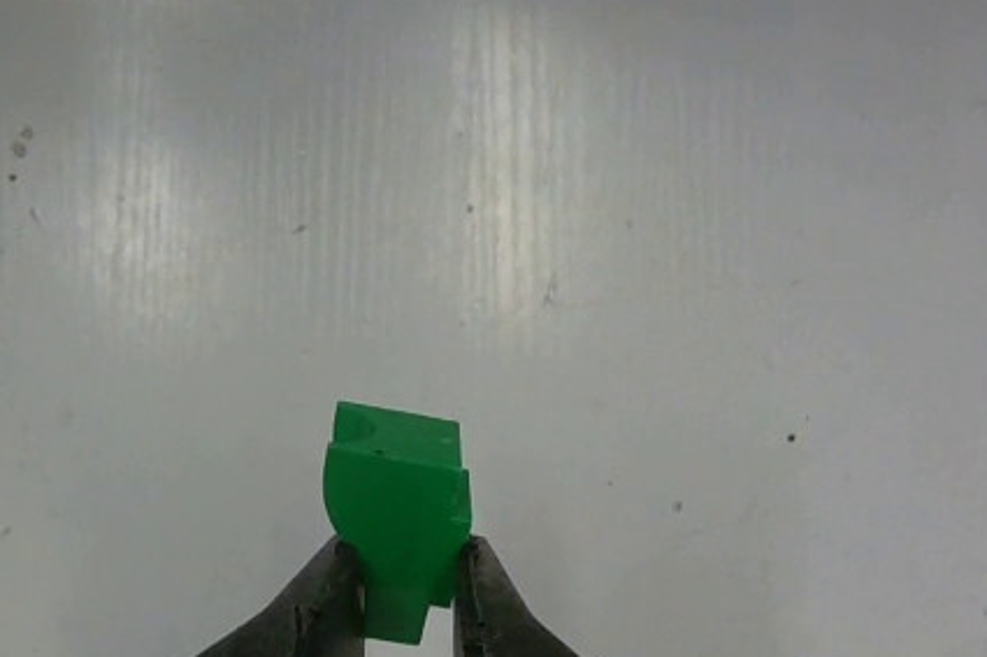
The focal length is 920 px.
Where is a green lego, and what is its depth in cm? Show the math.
Location: (393, 465)
Opposite edges: (374, 638), (411, 413)
Span in the image = √((411 - 374)² + (638 - 413)²) = 228 px
True span ≈ 3.6 cm
Depth = focal length × true span / span in the image = 920 × 3.6 / 228 = 14.5 cm
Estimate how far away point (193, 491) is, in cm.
27.2
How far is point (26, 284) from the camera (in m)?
0.265
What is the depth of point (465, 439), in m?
0.277
